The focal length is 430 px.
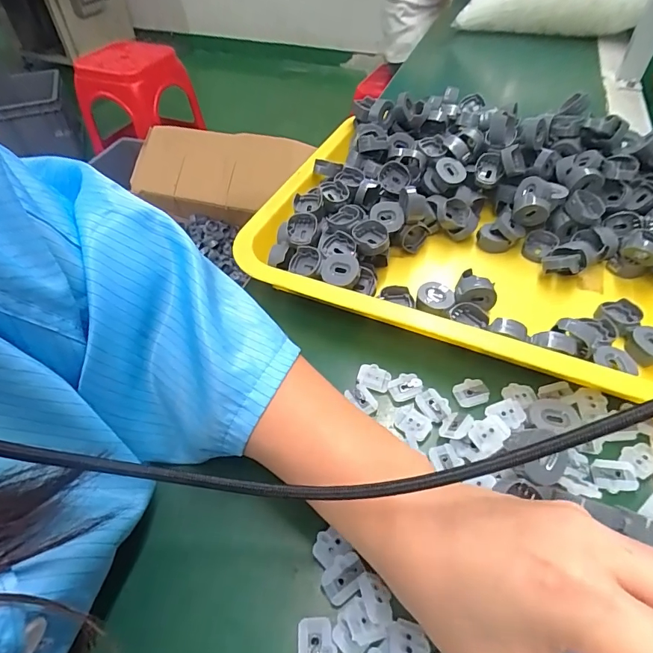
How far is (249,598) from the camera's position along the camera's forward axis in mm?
212

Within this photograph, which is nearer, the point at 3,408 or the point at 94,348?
the point at 3,408

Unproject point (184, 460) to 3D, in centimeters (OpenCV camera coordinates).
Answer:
(-8.4, 7.8, 25.3)

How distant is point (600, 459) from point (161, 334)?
26.0 cm

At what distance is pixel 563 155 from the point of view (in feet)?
1.216

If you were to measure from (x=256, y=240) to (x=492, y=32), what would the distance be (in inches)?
27.90

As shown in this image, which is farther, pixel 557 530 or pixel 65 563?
pixel 65 563

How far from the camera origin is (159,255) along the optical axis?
23.6 cm

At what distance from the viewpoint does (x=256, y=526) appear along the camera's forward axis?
232mm

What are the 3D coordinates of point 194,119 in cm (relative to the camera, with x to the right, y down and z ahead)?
(-57.3, -90.0, 182.2)

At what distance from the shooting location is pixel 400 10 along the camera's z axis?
1.095 metres

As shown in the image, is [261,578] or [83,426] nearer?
[83,426]

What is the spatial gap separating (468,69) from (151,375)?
0.878 m

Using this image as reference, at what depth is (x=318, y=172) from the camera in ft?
1.305

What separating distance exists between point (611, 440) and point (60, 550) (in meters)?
0.289

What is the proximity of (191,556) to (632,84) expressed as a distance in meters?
0.767

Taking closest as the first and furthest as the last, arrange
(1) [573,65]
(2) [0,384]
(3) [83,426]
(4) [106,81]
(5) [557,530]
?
(5) [557,530], (2) [0,384], (3) [83,426], (1) [573,65], (4) [106,81]

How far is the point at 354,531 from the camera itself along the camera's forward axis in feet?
0.613

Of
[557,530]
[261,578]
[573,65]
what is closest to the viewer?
[557,530]

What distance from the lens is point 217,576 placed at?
0.217 metres

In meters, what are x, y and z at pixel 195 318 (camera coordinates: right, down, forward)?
(-0.069, -0.004, 0.223)

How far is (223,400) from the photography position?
0.217m

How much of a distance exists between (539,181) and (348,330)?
19.9 centimetres
